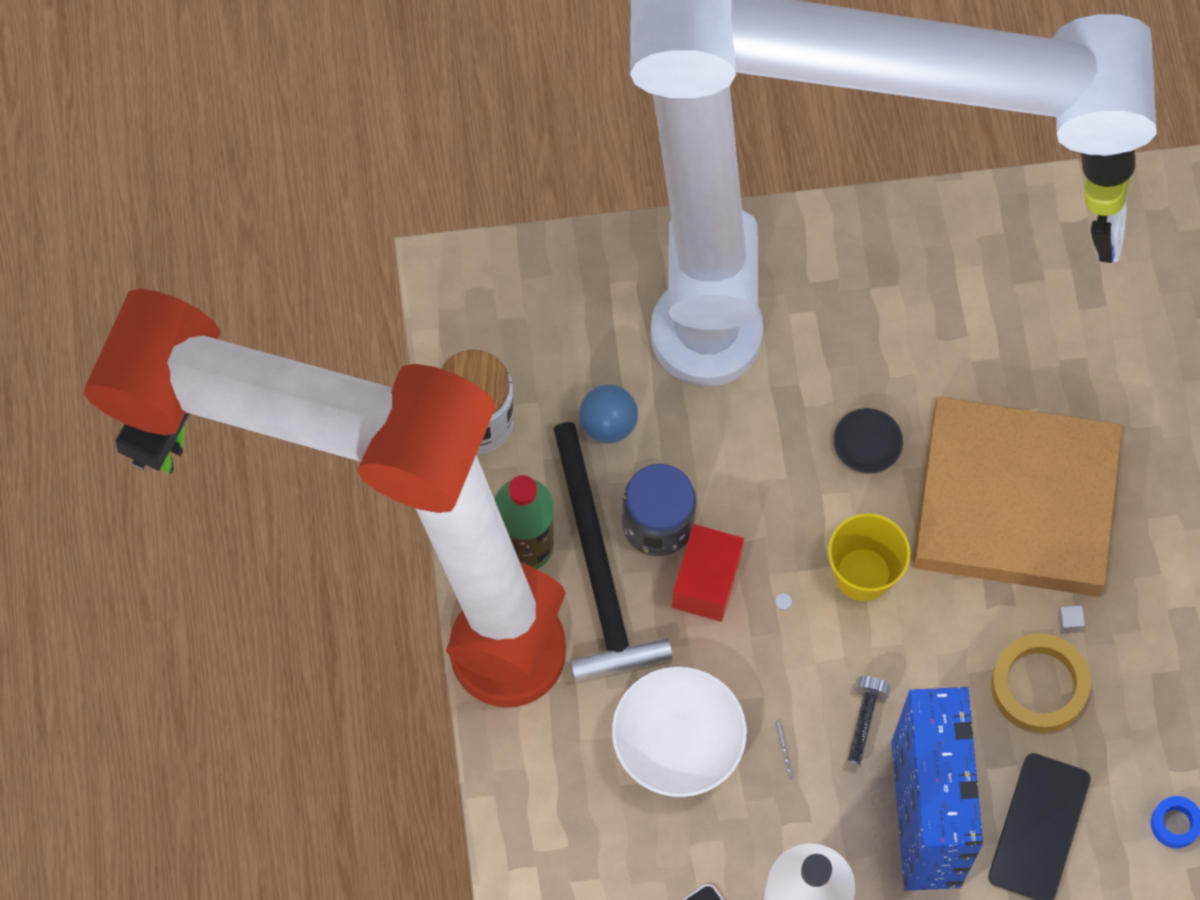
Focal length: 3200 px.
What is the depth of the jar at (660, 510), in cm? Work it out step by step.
Actual span ≈ 8.0 cm
Endpoints: (622, 510), (695, 510)
Apparent span = 695 − 622 = 73 px
Distance from the camera = focal length × actual span / apparent span = 3200 × 8.0 / 73 = 350.7 cm
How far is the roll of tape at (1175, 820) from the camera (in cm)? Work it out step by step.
Actual span ≈ 5.5 cm
Endpoints: (1175, 796), (1175, 847)
Apparent span = 847 − 796 = 51 px
Distance from the camera = focal length × actual span / apparent span = 3200 × 5.5 / 51 = 345.1 cm
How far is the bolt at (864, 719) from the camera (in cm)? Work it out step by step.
Actual span ≈ 9.8 cm
Endpoints: (855, 765), (874, 677)
Apparent span = √((874 − 855)² + (765 − 677)²) = 90 px
Distance from the camera = focal length × actual span / apparent span = 3200 × 9.8 / 90 = 348.4 cm
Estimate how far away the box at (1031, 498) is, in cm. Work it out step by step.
Actual span ≈ 21.0 cm
Endpoints: (924, 482), (1112, 511)
Apparent span = √((1112 − 924)² + (511 − 482)²) = 190 px
Distance from the camera = focal length × actual span / apparent span = 3200 × 21.0 / 190 = 353.7 cm
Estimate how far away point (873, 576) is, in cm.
356.6
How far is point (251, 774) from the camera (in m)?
4.347
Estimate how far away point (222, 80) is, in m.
4.718
